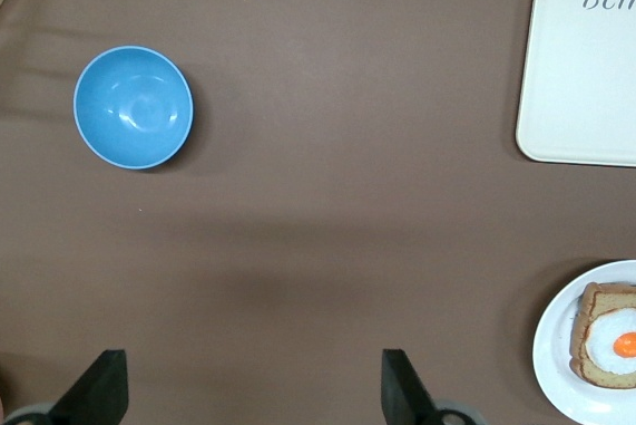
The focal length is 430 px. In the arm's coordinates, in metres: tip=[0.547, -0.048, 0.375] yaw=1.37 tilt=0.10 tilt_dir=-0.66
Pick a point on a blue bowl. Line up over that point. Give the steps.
Blue bowl: at (131, 95)
Where the gripper would land: (287, 193)
Offset right in the picture ≈ -0.183 m
Offset up in the picture ≈ 0.122 m
Picture right, in the arm's axes = (cos(yaw), sin(yaw)) = (cos(1.37), sin(1.37)) = (0.199, 0.980)
Picture up, in the arm's axes = (-sin(yaw), cos(yaw)) = (-0.980, 0.199)
Move = offset right × picture right + offset up × picture up = -0.183 × (0.199, 0.980) + 0.122 × (-0.980, 0.199) = (-0.156, -0.155) m
New position = tip + move = (0.547, -0.048) + (-0.156, -0.155) = (0.391, -0.203) m
Length of the move = √((-0.156)² + (-0.155)²) = 0.220 m
Already lined up (within 0.02 m)? 0.220 ≥ 0.02, so no
